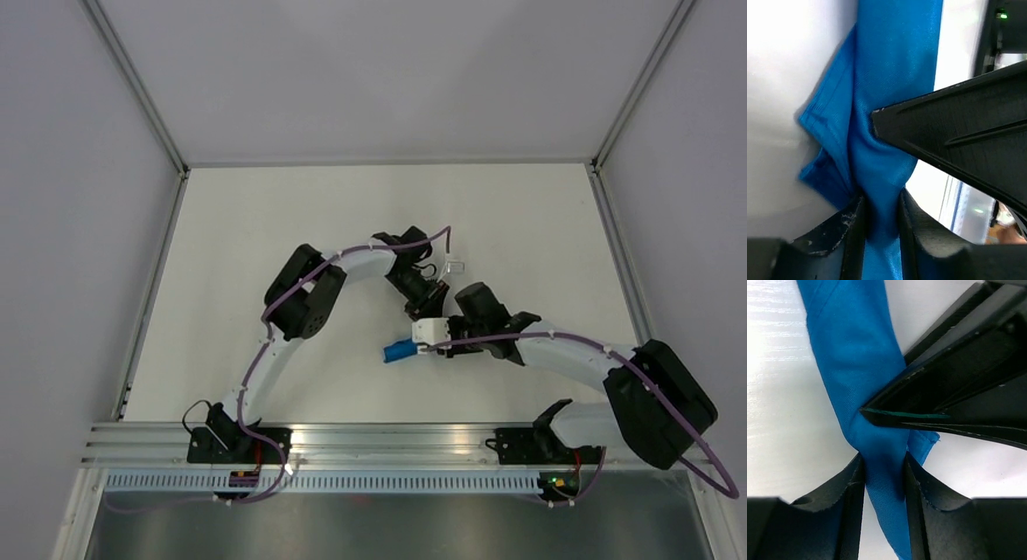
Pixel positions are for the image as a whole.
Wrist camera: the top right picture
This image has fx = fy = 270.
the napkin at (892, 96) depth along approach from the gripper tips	0.021 metres
